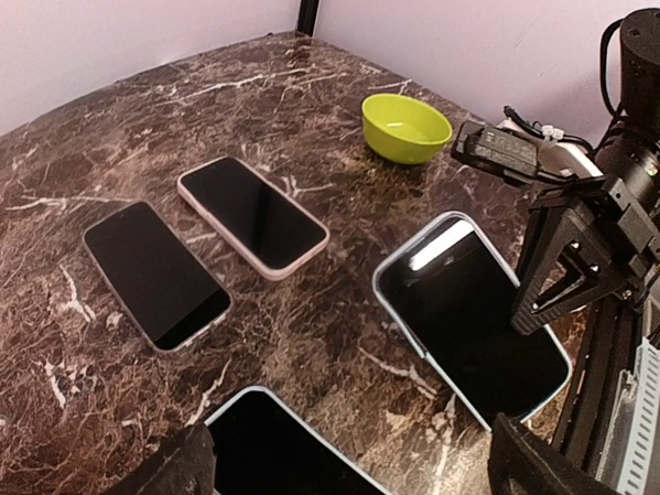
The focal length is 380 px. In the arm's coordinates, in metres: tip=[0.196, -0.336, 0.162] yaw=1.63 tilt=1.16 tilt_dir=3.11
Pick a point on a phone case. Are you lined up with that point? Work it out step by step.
Phone case: at (270, 273)
Going straight down, the gripper lands at: (302, 490)
Offset right in the picture ≈ -0.033 m
Offset up in the picture ≈ 0.162 m
Picture right, in the arm's axes = (cos(yaw), sin(yaw)) = (cos(1.63), sin(1.63)) = (-0.059, 0.998)
Picture up, in the arm's axes = (-sin(yaw), cos(yaw)) = (-0.998, -0.059)
Move = offset right × picture right + offset up × picture up = -0.033 × (-0.059, 0.998) + 0.162 × (-0.998, -0.059) = (-0.160, -0.042) m
Target = tip + move = (0.196, -0.336) + (-0.160, -0.042) = (0.036, -0.378) m
Distance to move = √((-0.160)² + (-0.042)²) = 0.165 m
Lined up (within 0.02 m)? 0.165 ≥ 0.02, so no
